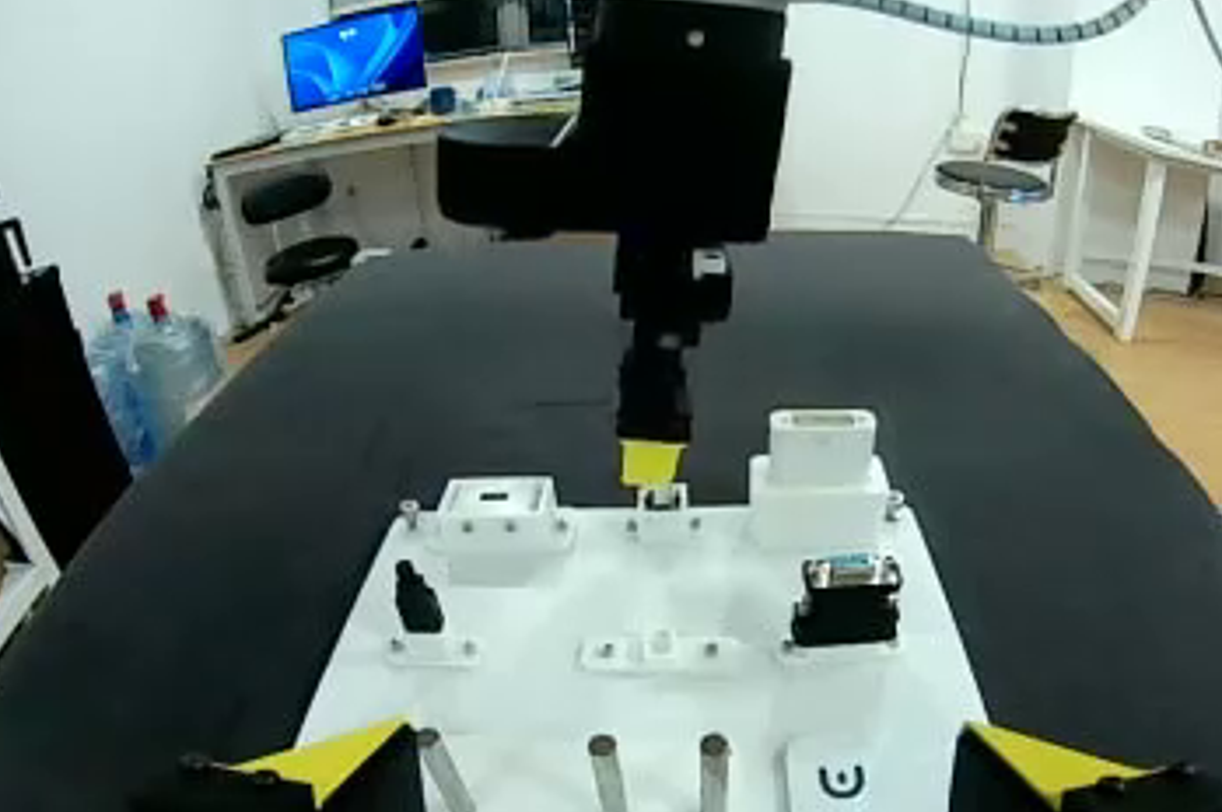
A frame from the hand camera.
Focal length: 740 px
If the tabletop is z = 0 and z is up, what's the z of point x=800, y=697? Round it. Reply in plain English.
Its height is 0 inches.

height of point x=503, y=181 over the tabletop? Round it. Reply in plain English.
Its height is 7 inches.

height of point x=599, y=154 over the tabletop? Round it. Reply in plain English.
Its height is 7 inches.

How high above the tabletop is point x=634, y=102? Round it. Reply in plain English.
It's 8 inches up.

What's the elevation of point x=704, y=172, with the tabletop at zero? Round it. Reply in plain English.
It's 7 inches up.

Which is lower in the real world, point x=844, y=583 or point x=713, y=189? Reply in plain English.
It's point x=844, y=583.

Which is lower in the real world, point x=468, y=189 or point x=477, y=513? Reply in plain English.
Point x=477, y=513 is lower.

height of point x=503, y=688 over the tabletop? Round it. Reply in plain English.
Its height is 0 inches.

